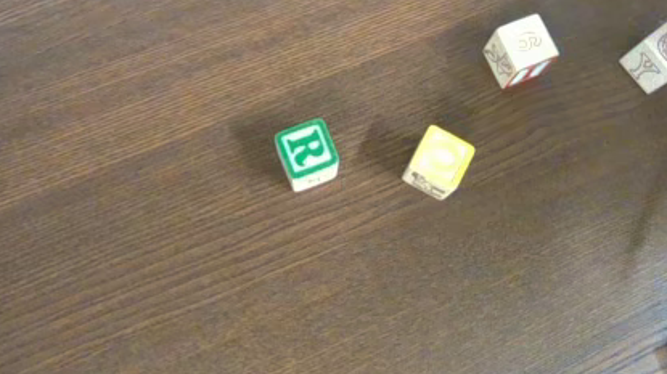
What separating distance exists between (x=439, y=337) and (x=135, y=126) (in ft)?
0.756

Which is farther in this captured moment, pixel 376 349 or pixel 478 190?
pixel 478 190

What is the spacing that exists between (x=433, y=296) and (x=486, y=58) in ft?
0.535

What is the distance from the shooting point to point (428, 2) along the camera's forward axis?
363 millimetres

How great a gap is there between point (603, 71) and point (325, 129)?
0.200 m

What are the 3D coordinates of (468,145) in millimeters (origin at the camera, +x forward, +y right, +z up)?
(306, 79, 24)

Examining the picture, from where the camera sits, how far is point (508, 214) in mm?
329

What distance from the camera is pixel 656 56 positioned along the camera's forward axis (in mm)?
327

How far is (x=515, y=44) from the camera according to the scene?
32.3 centimetres

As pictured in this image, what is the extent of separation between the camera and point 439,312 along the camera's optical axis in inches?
12.29

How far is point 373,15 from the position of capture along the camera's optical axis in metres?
0.359

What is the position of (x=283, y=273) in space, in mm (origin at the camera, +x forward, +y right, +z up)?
(315, -30, -53)

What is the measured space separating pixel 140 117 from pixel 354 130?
13.6cm

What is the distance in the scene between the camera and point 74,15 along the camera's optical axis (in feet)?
1.156

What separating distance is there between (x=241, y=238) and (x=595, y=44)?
0.893ft

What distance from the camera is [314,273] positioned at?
31.6 centimetres

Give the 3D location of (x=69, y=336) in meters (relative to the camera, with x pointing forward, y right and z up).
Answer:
(0.303, -0.154, -0.088)

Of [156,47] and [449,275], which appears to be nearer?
[449,275]

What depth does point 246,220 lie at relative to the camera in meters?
0.323

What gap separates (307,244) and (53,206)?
0.514 feet
